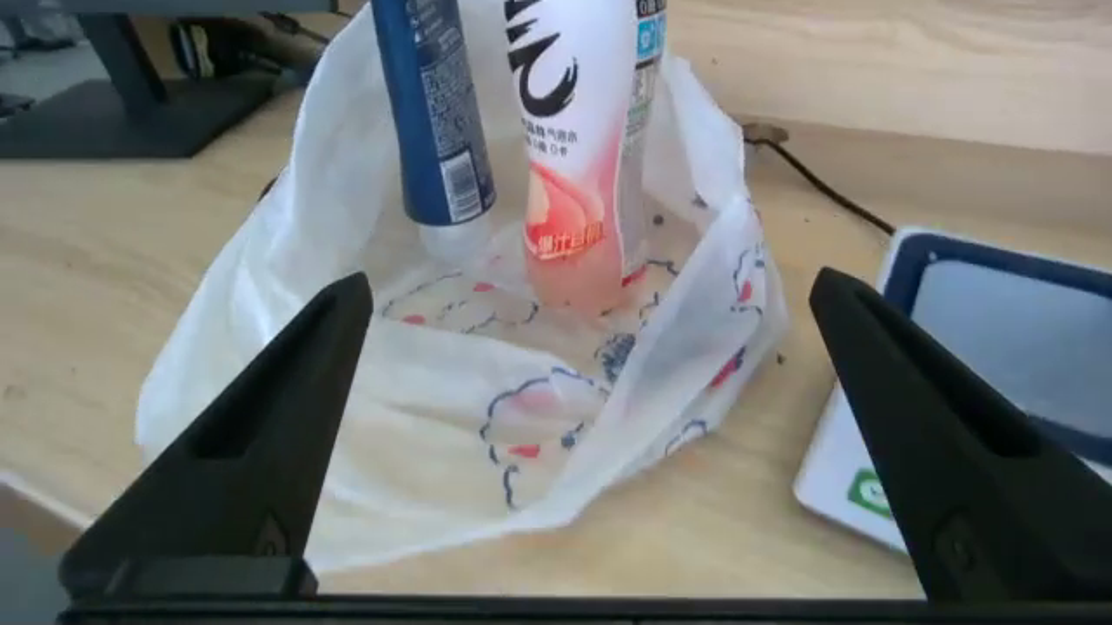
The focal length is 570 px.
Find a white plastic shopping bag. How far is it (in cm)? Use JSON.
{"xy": [518, 401], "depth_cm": 25.9}
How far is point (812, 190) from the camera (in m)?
0.41
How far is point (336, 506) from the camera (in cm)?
20.5
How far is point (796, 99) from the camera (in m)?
0.49
